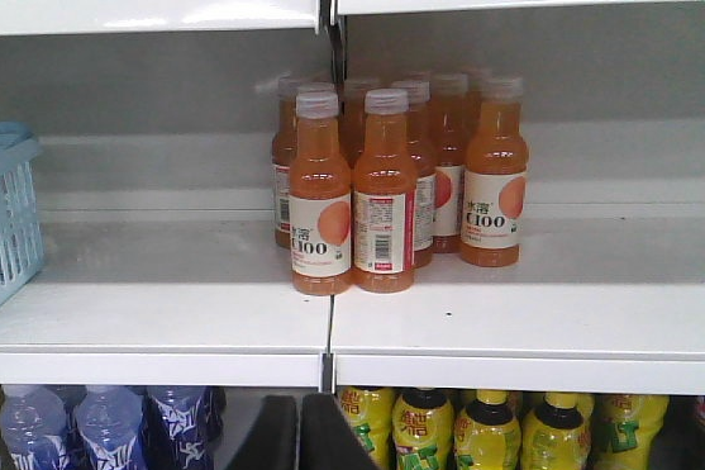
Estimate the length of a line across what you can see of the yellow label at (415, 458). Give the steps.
Real span: about 5.4 cm
Opposite edges: (396, 457), (445, 461)
Span in the image = sqrt((445 - 396)^2 + (461 - 457)^2) = 49 px
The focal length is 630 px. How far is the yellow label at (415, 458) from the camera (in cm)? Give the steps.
Depth = focal length * real span / span in the image = 630 * 5.4 / 49 = 69.4 cm
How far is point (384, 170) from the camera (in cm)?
59.3
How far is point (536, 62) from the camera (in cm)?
74.9
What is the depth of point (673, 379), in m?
0.52
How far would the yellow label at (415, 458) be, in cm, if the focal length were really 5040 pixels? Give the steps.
Depth = focal length * real span / span in the image = 5040 * 5.4 / 49 = 555.4 cm
